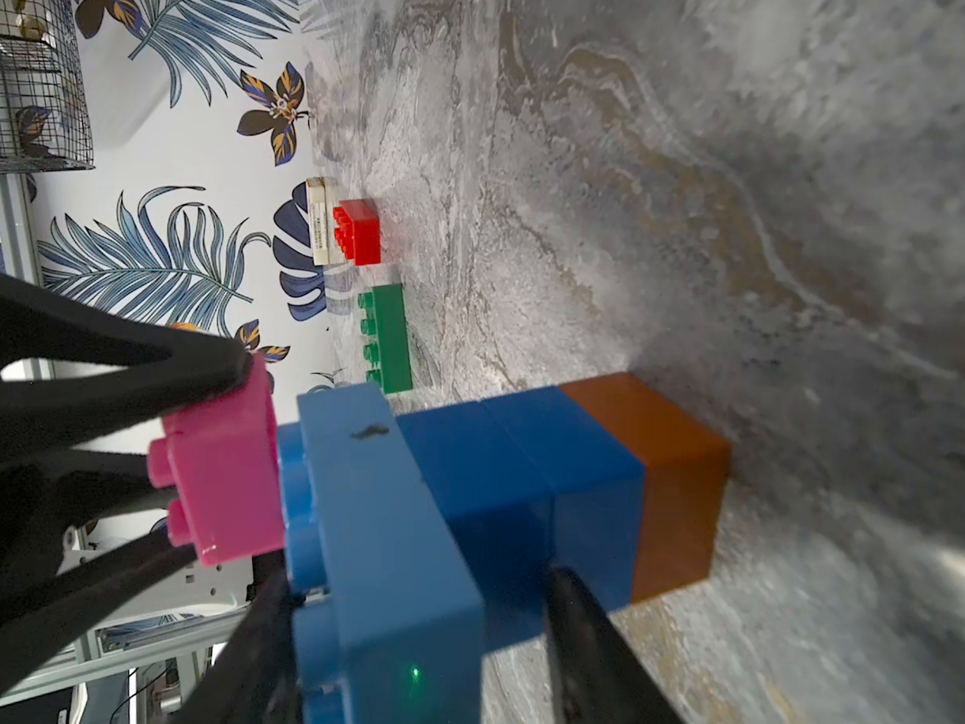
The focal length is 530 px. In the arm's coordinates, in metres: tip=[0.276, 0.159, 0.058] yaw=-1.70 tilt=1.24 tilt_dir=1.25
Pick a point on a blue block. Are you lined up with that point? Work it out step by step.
Blue block: pixel (514, 486)
Where the gripper would land if it went straight down: (689, 530)
Offset right in the image ≈ 0.003 m
Offset up in the image ≈ 0.022 m
Image right, in the arm's axes = (cos(yaw), sin(yaw)) = (cos(-1.70), sin(-1.70)) = (-0.129, -0.992)
Image up, in the arm's axes = (-sin(yaw), cos(yaw)) = (0.992, -0.129)
Move = offset right × image right + offset up × image up = 0.003 × (-0.129, -0.992) + 0.022 × (0.992, -0.129) = (0.021, -0.006) m
New position = tip + move = (0.276, 0.159) + (0.021, -0.006) = (0.297, 0.153) m
Length of the move = √(0.021² + (-0.006)²) = 0.022 m
Lined up (within 0.02 m)? 0.022 ≥ 0.02, so no
